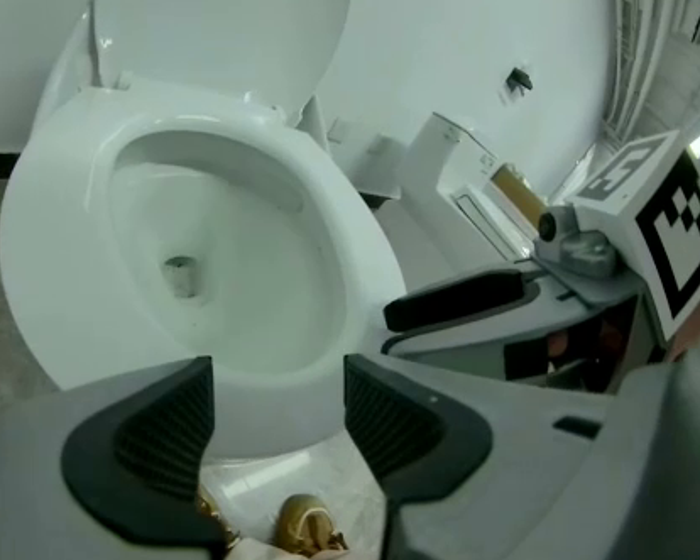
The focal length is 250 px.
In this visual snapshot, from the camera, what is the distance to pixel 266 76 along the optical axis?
0.312m

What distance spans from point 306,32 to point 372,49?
1.742 ft

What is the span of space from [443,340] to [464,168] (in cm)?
101.8

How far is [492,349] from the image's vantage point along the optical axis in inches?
4.34

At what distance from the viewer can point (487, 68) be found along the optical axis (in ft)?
3.168

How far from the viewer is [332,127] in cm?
85.1

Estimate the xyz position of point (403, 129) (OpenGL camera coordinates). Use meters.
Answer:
(0.266, 0.656, -1.042)

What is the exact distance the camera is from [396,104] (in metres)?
0.904

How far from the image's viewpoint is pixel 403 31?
0.644 m

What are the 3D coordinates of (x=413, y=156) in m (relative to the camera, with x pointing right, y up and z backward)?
(0.262, 0.465, -0.933)

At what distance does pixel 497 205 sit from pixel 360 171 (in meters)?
0.880

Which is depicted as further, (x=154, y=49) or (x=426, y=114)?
(x=426, y=114)

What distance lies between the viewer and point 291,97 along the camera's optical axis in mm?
353

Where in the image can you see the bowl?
(234, 283)

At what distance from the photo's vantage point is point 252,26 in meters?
0.248

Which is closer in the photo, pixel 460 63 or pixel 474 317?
pixel 474 317

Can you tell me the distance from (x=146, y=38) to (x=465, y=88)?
4.335 ft

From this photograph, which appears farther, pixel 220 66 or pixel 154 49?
pixel 220 66
